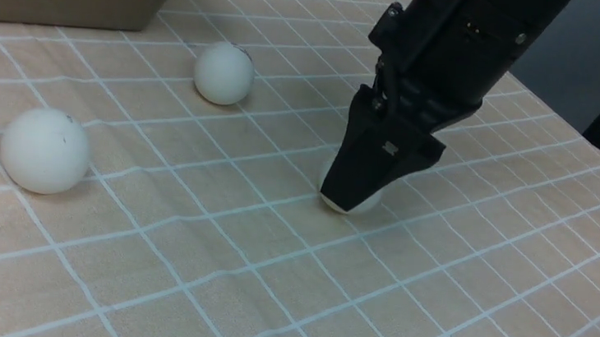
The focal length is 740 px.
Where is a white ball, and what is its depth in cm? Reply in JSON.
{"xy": [45, 156], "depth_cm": 32.6}
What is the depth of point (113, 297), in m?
0.321
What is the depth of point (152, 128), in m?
0.430
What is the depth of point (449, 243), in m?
0.496
